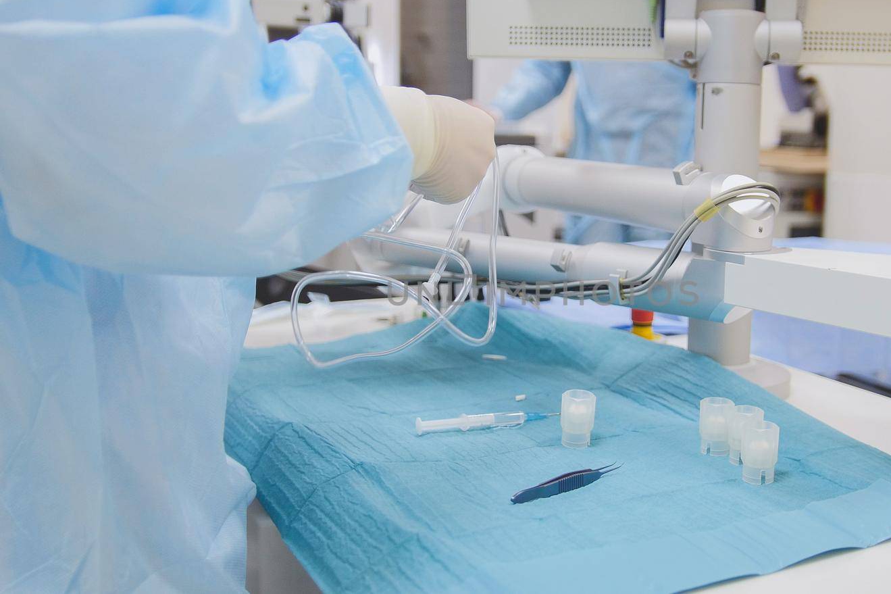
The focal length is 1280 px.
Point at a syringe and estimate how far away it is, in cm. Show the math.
Location: (479, 421)
Endpoints: (416, 428), (558, 413)
Size in the image = √((558 − 416)² + (428 − 413)²) = 143 px
Physical size ≈ 12.1 cm
Depth = focal length × physical size / size in the image = 1280 × 12.1 / 143 = 108.3 cm
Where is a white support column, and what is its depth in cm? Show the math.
Location: (729, 156)
Endpoints: (727, 10), (740, 374)
Size in the image = √((740 − 727)² + (374 − 10)²) = 364 px
Physical size ≈ 34.5 cm
Depth = focal length × physical size / size in the image = 1280 × 34.5 / 364 = 121.3 cm
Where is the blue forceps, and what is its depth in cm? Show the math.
Location: (562, 484)
Endpoints: (511, 500), (621, 465)
Size in the image = √((621 − 511)² + (500 − 465)²) = 115 px
Physical size ≈ 8.8 cm
Depth = focal length × physical size / size in the image = 1280 × 8.8 / 115 = 97.9 cm
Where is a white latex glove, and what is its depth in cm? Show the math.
Location: (443, 142)
Endpoints: (408, 88), (473, 188)
Size in the image = √((473 − 408)² + (188 − 88)²) = 119 px
Physical size ≈ 9.2 cm
Depth = focal length × physical size / size in the image = 1280 × 9.2 / 119 = 99.0 cm
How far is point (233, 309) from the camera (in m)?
0.98
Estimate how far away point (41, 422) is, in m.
0.87
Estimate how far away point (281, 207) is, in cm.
83.4
